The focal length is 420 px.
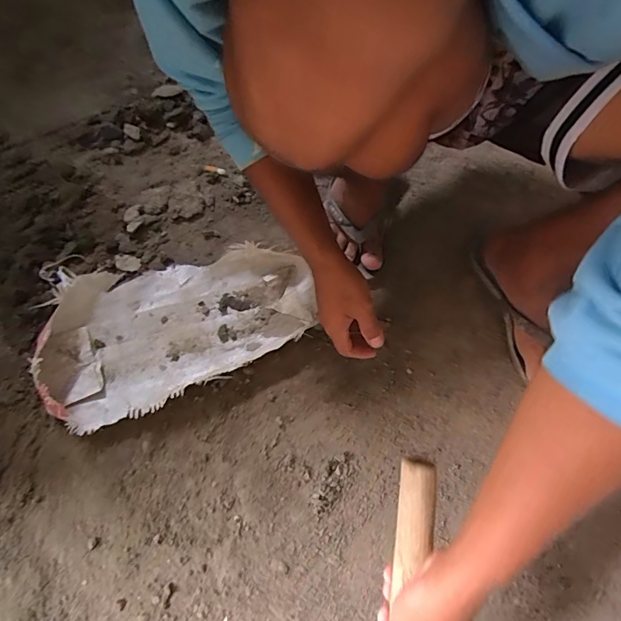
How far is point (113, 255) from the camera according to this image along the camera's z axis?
64.6 centimetres

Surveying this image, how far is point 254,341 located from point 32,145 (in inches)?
21.86

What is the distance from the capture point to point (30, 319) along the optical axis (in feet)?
2.004

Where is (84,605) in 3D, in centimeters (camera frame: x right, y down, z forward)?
(-26.4, 34.6, 47.5)

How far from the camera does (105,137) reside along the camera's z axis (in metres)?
0.754

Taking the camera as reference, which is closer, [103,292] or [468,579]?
[468,579]

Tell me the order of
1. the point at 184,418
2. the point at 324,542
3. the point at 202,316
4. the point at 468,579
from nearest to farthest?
1. the point at 468,579
2. the point at 324,542
3. the point at 184,418
4. the point at 202,316

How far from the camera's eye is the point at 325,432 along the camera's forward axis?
56.9 centimetres

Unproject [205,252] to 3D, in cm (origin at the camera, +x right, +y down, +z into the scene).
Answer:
(-16.6, -9.1, 67.1)

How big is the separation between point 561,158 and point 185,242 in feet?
1.695

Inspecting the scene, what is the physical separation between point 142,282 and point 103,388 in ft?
0.538

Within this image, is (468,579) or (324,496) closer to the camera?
(468,579)

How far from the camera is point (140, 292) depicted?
24.41 inches

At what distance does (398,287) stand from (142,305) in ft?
1.293

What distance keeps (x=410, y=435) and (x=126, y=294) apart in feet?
1.486

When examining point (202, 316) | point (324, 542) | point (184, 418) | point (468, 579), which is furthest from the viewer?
point (202, 316)

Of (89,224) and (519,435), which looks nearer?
(519,435)

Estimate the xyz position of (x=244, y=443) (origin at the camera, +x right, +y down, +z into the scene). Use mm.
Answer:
(-88, 178, 559)

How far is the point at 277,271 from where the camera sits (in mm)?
655

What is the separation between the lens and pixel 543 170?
77.9 centimetres

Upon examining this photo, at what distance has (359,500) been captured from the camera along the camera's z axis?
538 mm

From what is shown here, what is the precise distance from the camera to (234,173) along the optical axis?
740mm

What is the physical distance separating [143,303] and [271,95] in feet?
1.527
